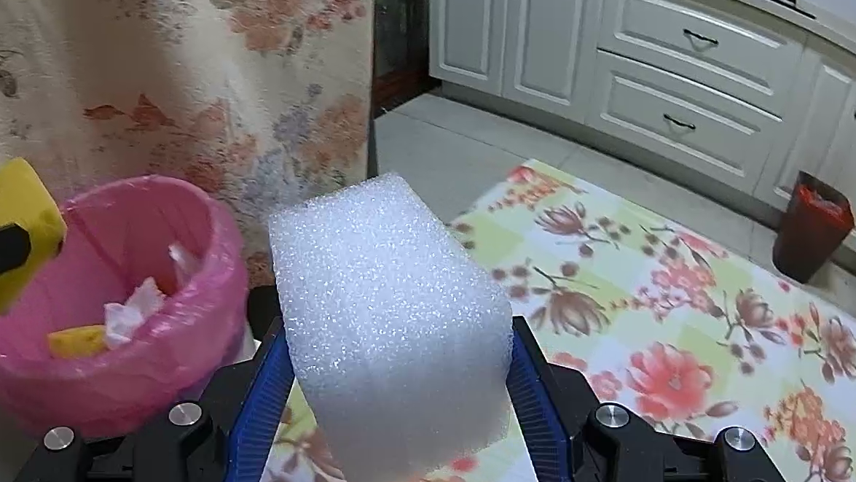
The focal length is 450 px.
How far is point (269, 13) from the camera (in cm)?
46.0
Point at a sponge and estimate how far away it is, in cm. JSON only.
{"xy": [14, 195], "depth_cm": 14.5}
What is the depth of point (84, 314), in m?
0.39
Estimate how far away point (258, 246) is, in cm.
54.2
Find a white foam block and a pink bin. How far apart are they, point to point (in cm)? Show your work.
White foam block: at (398, 327), depth: about 10.0 cm
Pink bin: at (123, 227), depth: about 39.8 cm
Gap across the image: about 28.2 cm
Depth gap = 39.8 - 10.0 = 29.8 cm
Total distance = sqrt(gap across the image^2 + depth gap^2) = sqrt(28.2^2 + 29.8^2) = 41.0 cm
